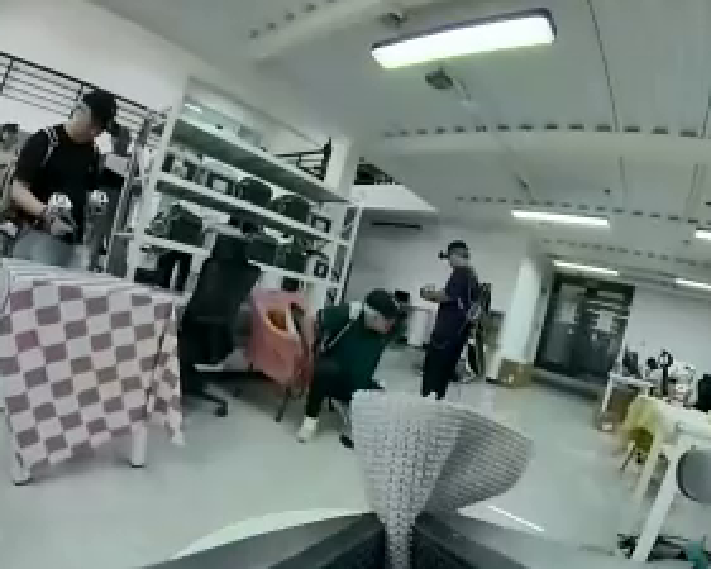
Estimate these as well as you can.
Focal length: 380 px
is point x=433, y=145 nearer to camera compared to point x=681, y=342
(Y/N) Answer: Y
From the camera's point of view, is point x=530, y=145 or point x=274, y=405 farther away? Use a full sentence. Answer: As for point x=274, y=405 and point x=530, y=145, the farther away is point x=530, y=145.
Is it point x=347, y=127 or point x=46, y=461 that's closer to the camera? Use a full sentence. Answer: Of point x=347, y=127 and point x=46, y=461, the lower depth value goes to point x=46, y=461.
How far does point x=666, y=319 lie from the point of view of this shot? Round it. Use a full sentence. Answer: The picture puts point x=666, y=319 at a depth of 491 cm.
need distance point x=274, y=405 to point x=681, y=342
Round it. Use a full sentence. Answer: As the crow flies, point x=274, y=405 to point x=681, y=342 is 605 cm.
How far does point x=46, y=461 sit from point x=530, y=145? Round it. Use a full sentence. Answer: The segment joining point x=530, y=145 and point x=46, y=461 has a length of 389 cm.
